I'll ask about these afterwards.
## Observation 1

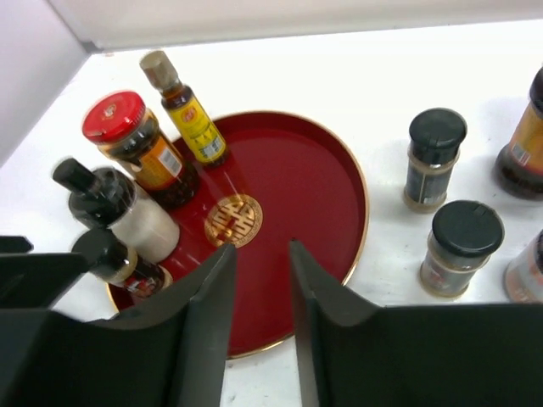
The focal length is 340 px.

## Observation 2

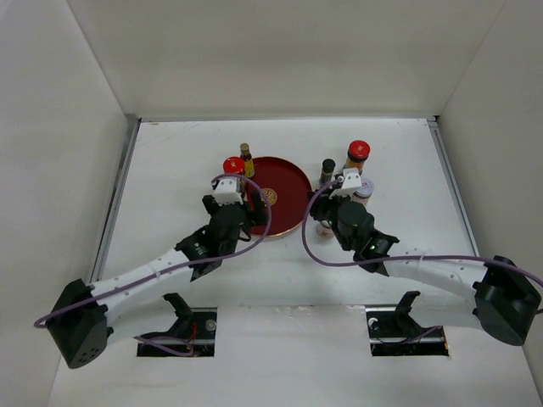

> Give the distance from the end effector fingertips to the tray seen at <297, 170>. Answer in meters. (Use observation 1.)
0.257 meters.
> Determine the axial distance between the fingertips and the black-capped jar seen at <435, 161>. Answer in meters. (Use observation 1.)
0.117 meters.
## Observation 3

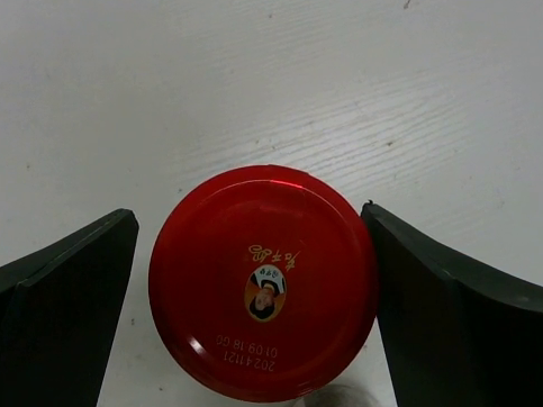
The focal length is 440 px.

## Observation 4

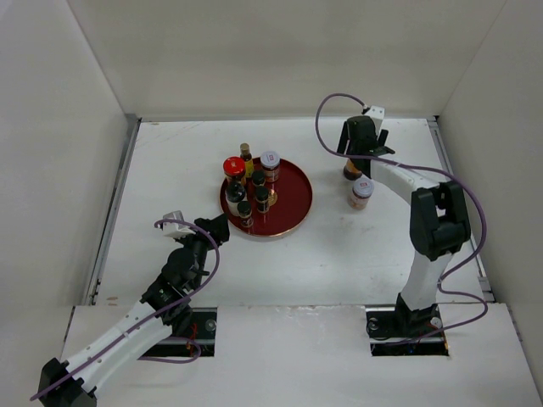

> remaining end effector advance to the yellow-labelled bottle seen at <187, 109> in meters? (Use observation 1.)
0.229 meters.
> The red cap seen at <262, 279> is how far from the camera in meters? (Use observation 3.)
0.124 meters.
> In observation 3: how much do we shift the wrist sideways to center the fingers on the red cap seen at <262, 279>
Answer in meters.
0.005 meters to the right.
